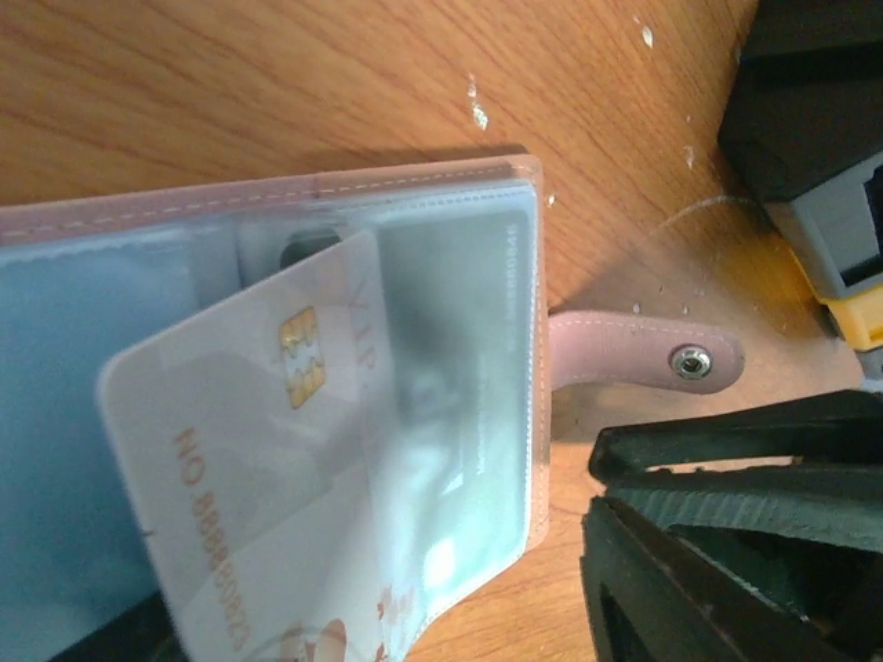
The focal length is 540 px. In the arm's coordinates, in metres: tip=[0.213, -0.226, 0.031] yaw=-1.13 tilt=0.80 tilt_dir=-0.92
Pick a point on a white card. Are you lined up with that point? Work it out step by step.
White card: pixel (243, 413)
Going straight down, the gripper lands at: (407, 507)
Gap right in the image: about -0.033 m
Gap up in the image: about 0.033 m
Image right, in the arm's axes = (cos(yaw), sin(yaw)) = (cos(-1.13), sin(-1.13)) = (0.427, -0.904)
Image up, in the arm's axes = (-sin(yaw), cos(yaw)) = (0.904, 0.427)
Move = gap right * image right + gap up * image up = -0.033 * (0.427, -0.904) + 0.033 * (0.904, 0.427) = (0.016, 0.044) m
New position = tip + move = (0.213, -0.226) + (0.016, 0.044) = (0.229, -0.182) m
Distance to move = sqrt(0.016^2 + 0.044^2) = 0.047 m
Lined up (within 0.02 m)? 0.047 >= 0.02, so no
